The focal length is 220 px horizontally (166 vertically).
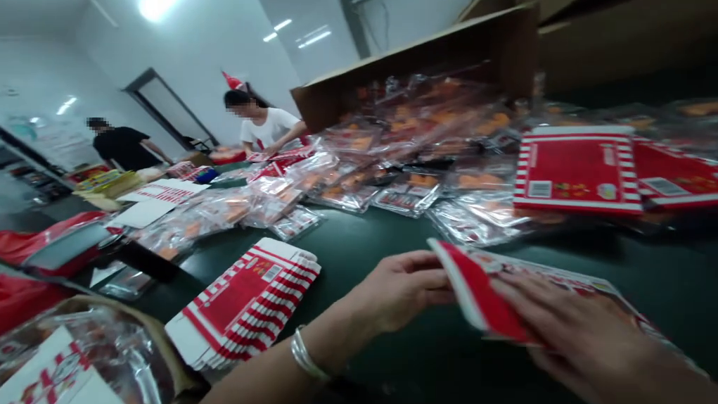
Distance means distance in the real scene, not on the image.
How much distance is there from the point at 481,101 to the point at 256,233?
0.914m

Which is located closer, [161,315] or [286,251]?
[286,251]

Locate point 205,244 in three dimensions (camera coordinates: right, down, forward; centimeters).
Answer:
(-54.6, 20.8, 72.1)

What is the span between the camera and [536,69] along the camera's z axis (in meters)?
0.641

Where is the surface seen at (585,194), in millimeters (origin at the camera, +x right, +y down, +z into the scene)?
(347, -21, 441)

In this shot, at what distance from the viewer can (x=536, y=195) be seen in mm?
466

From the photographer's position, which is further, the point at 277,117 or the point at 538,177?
the point at 277,117

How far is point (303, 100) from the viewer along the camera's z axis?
2.382 feet

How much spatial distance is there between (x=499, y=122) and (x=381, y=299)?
2.227ft

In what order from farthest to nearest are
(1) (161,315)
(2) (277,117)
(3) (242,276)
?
(2) (277,117) > (1) (161,315) > (3) (242,276)

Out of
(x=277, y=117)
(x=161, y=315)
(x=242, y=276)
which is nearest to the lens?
(x=242, y=276)

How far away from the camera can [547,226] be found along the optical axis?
1.572ft

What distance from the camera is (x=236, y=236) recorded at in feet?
2.340

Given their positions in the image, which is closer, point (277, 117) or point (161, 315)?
point (161, 315)

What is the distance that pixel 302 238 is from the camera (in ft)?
1.958

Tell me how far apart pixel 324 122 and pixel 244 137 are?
1103mm

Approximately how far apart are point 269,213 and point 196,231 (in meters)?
0.309

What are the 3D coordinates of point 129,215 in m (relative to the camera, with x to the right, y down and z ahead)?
(-1.259, 0.110, 0.998)

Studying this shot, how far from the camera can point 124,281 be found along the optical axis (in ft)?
1.939

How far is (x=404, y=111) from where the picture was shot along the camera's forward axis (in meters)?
0.804

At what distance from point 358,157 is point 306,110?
1.027ft

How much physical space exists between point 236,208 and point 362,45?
173.0 cm

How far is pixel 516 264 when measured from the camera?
333 millimetres
